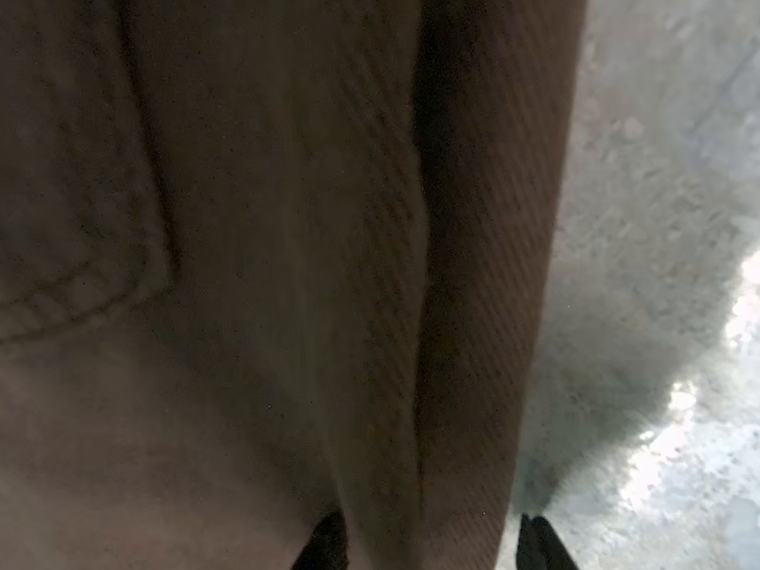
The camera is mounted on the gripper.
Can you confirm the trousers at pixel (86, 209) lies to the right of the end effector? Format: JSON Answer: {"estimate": false}
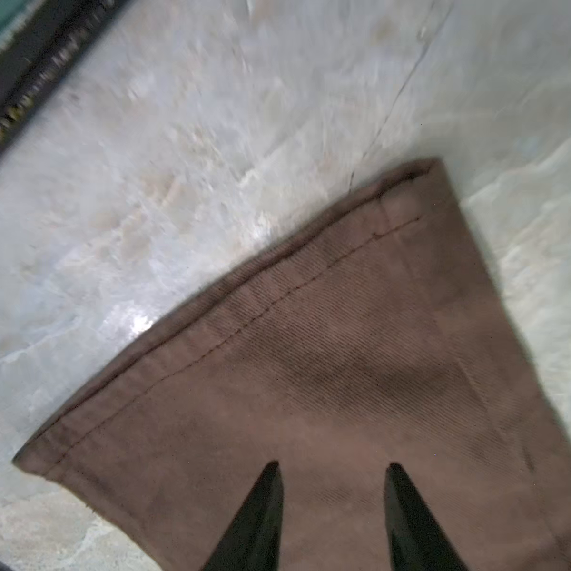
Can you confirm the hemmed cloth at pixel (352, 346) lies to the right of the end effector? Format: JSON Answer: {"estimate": true}
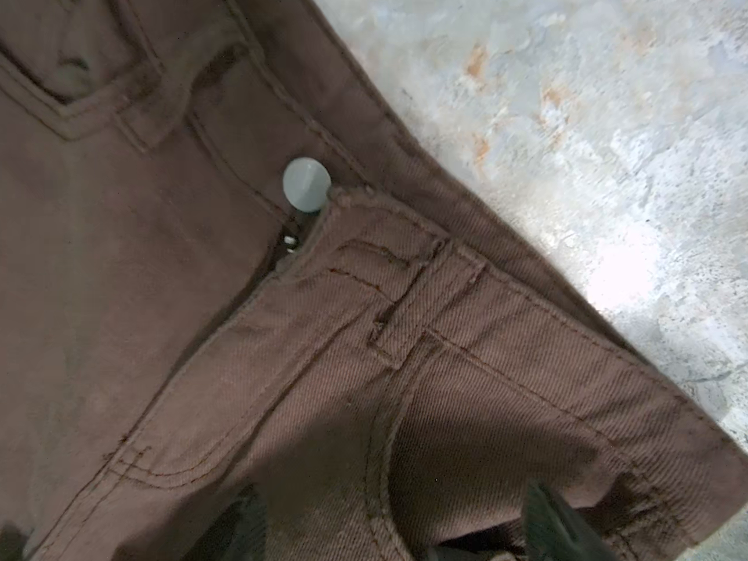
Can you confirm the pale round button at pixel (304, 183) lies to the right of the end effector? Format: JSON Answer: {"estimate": false}
